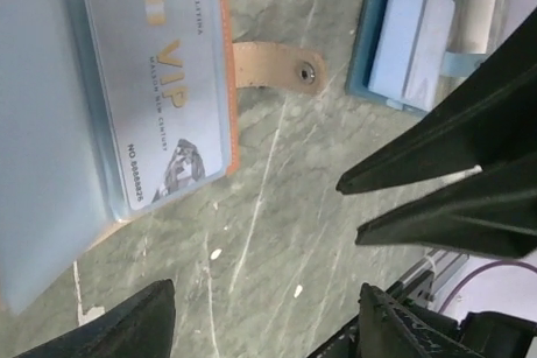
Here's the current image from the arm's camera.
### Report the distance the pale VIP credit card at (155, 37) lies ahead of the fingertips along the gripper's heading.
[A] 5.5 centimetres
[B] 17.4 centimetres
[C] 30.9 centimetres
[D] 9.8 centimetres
[D] 9.8 centimetres

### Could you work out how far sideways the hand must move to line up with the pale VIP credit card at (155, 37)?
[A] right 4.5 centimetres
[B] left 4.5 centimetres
[B] left 4.5 centimetres

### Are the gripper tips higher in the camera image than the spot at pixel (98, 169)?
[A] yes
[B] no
[B] no

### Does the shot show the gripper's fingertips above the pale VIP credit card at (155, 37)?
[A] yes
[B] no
[B] no

